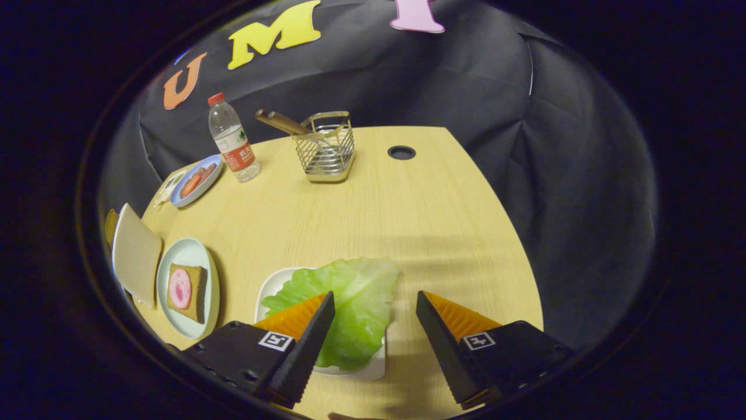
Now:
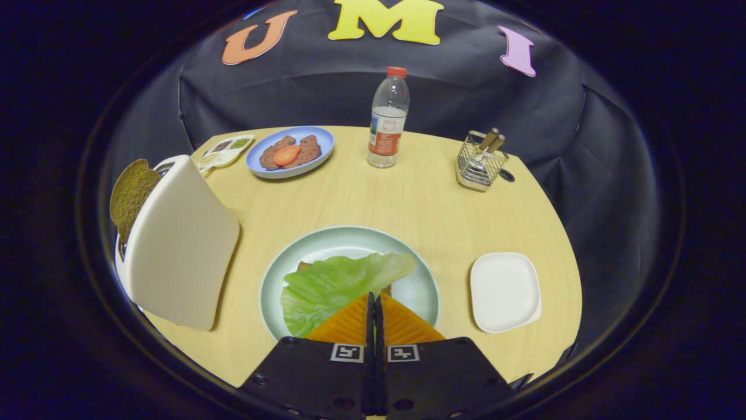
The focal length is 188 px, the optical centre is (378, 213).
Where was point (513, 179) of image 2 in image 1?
[413, 155]
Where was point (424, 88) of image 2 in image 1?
[314, 85]
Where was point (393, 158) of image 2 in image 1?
[249, 171]
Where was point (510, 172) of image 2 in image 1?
[411, 148]
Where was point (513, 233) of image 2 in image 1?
[359, 239]
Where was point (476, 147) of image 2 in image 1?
[293, 134]
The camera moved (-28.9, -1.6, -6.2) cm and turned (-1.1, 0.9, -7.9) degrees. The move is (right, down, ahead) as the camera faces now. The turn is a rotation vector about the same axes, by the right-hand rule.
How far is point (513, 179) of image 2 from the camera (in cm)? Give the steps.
Match in image 1: (413, 155)
Lens distortion: too large to triangulate
Depth by eye ≈ 41.3 cm
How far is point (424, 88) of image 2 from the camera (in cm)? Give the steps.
Match in image 1: (314, 85)
Lens distortion: too large to triangulate
Depth by eye ≈ 46.4 cm
